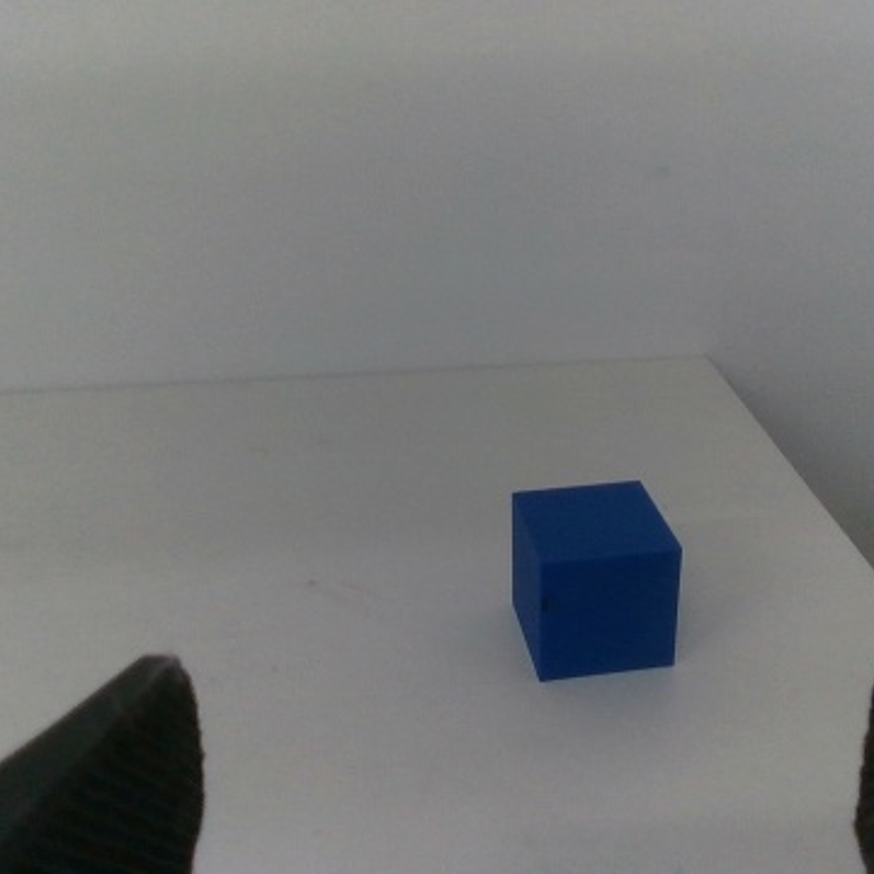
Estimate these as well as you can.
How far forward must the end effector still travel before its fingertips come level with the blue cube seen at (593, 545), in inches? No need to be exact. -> 10
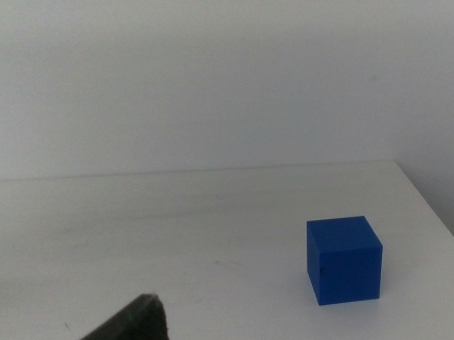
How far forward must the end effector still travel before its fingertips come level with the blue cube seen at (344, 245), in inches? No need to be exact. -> 10
